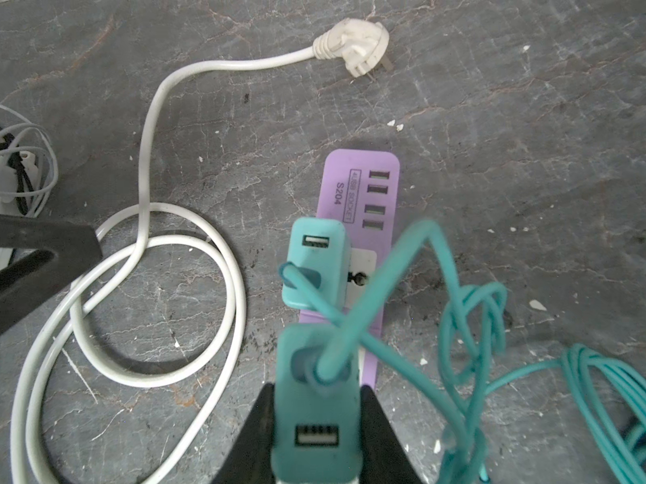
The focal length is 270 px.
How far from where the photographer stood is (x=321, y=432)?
0.251 feet

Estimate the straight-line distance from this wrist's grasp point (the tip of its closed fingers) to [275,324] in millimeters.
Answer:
107

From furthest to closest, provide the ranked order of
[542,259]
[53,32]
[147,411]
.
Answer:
[53,32], [147,411], [542,259]

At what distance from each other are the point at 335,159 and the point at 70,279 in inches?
5.84

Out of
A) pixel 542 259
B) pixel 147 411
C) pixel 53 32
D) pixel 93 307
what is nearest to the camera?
pixel 542 259

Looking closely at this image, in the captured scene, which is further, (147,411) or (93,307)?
(93,307)

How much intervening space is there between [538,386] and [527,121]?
165 mm

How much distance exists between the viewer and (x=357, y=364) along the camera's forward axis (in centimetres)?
8.2

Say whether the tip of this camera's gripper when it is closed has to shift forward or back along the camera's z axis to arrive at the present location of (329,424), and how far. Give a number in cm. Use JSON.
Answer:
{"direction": "back", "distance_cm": 1.7}

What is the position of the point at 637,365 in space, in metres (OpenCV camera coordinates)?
(0.179, 0.066, 0.157)

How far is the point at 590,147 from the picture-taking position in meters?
0.184

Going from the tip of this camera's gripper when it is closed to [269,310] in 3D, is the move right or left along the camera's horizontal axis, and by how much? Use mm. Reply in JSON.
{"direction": "left", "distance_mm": 37}

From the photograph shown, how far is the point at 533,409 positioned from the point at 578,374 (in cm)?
3.1

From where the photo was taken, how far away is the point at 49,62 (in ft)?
0.971

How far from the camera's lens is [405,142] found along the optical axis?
0.679 ft

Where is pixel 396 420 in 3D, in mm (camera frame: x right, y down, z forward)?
(46, 105, 172)

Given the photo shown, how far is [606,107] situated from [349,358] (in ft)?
0.801

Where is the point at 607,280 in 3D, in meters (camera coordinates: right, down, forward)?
(0.173, 0.022, 0.168)

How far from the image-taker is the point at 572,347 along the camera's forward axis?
0.163 metres

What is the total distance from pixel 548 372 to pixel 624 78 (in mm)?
194

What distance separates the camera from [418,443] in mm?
167

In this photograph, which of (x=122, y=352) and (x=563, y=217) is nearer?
(x=563, y=217)

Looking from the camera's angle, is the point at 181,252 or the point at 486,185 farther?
the point at 181,252

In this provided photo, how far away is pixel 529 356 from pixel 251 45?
0.317 meters

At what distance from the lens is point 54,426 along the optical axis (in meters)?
0.211

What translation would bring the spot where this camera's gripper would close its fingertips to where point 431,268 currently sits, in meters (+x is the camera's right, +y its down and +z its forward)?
(0.076, -0.033, 0.092)

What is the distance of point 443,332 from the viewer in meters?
0.151
